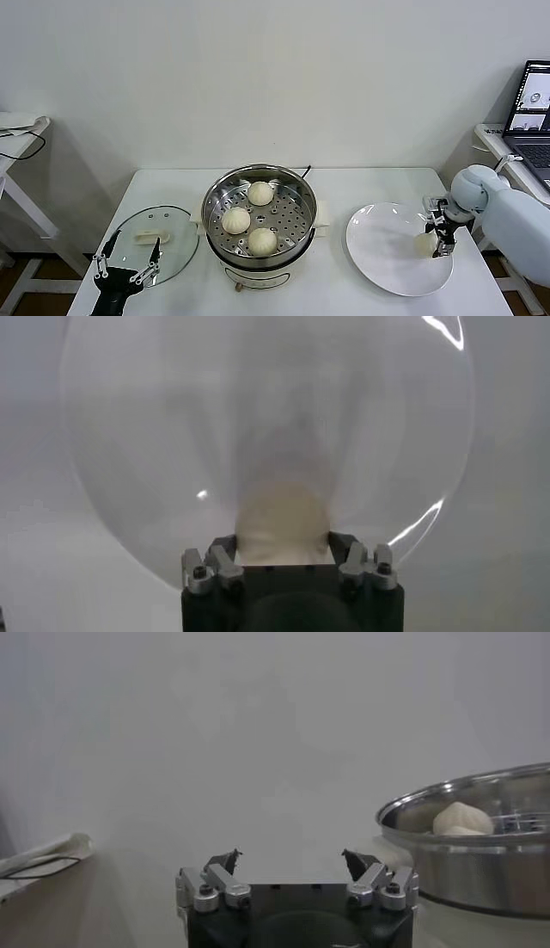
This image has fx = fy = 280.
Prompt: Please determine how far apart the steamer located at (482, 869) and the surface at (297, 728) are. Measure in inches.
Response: 19 inches.

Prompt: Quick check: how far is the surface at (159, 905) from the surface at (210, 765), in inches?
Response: 15 inches.

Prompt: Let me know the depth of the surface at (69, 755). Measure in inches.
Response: 26 inches.

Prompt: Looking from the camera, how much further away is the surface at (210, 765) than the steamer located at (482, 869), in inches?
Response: 16 inches.

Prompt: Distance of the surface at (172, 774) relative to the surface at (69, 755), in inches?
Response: 10 inches.

